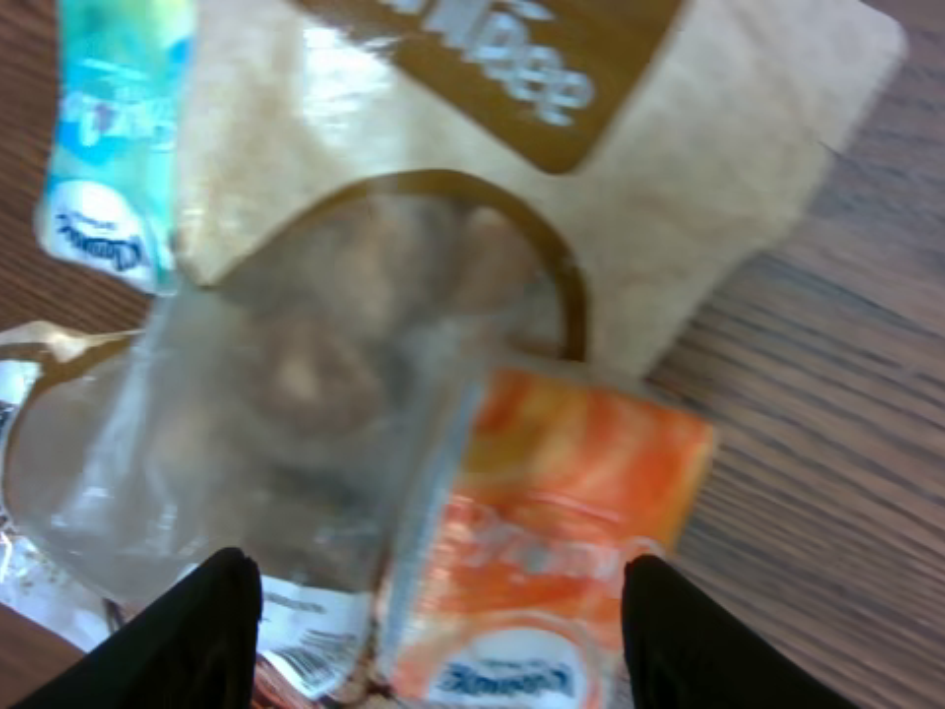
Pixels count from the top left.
Q: Move the end effector until it points at the green packet — how far in each direction, sideways and vertical?
A) right 3.1 inches and up 3.0 inches
B) right 3.1 inches and down 3.0 inches
C) left 3.1 inches and down 3.0 inches
D) left 3.1 inches and up 3.0 inches
A: D
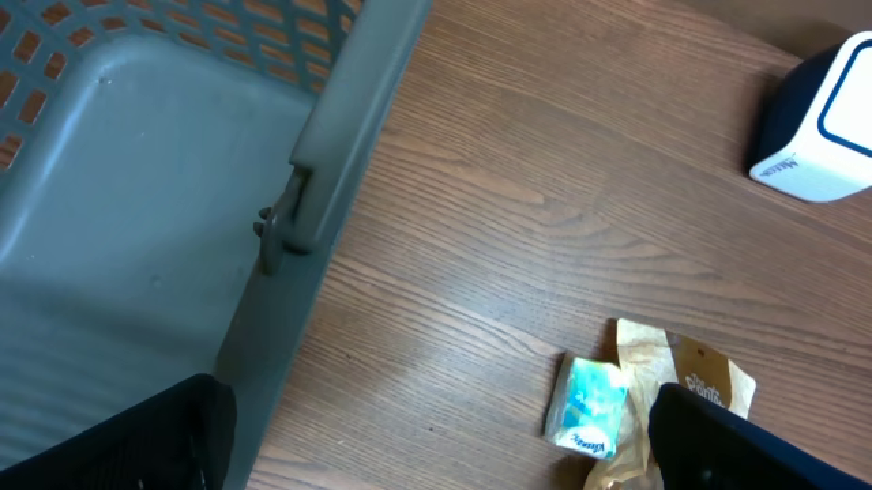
Q: Move the end effector until it points at the green packet — how far in each direction, sideways and vertical?
A) left 4.7 inches and down 7.9 inches
B) right 4.7 inches and up 7.9 inches
C) right 4.7 inches and down 7.9 inches
D) left 4.7 inches and up 7.9 inches
A: C
